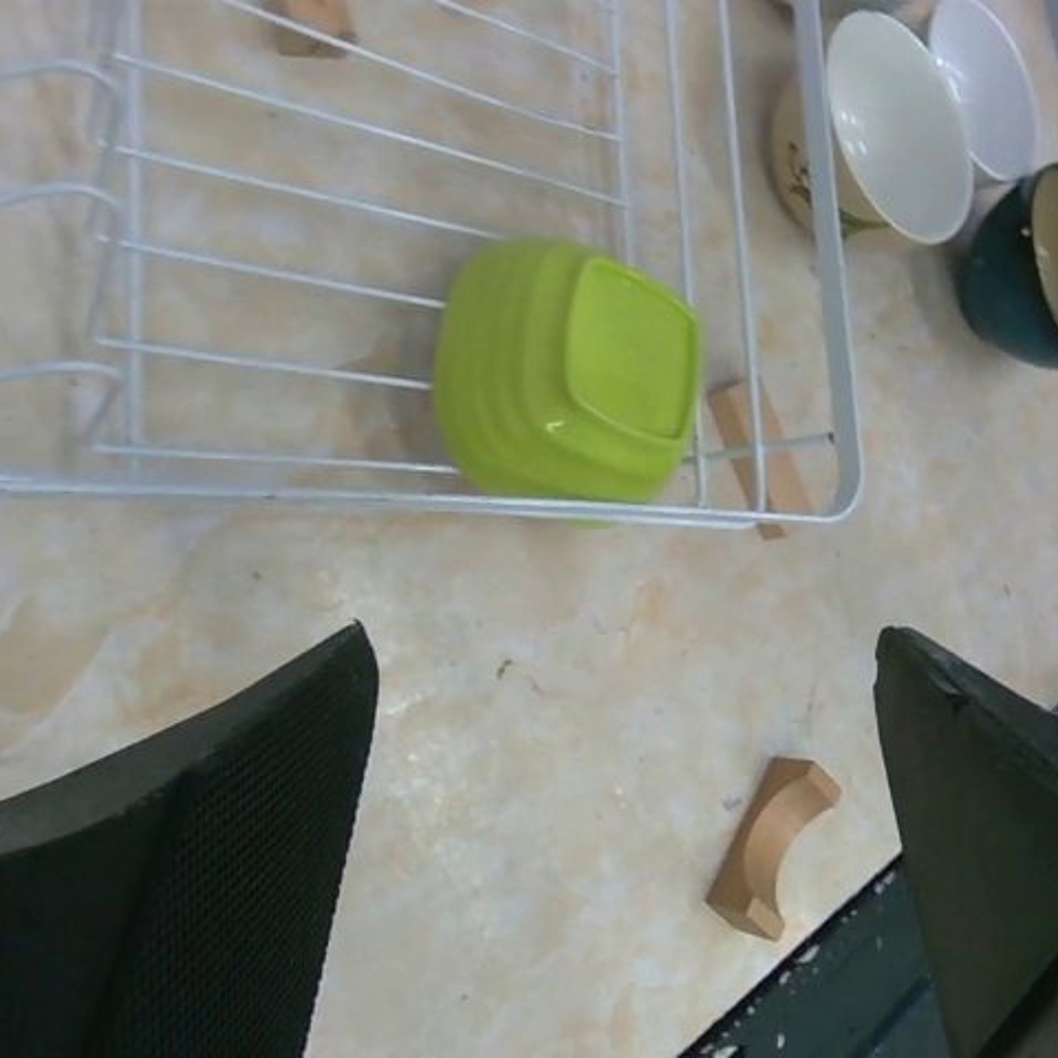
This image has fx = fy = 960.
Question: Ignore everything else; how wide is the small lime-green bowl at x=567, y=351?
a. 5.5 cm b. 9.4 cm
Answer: b.

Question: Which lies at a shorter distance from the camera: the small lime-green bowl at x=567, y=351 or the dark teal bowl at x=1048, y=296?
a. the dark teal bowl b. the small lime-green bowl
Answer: b.

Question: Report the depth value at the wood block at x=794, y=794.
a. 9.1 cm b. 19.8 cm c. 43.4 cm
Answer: c.

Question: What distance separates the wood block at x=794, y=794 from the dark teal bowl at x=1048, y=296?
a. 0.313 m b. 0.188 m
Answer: a.

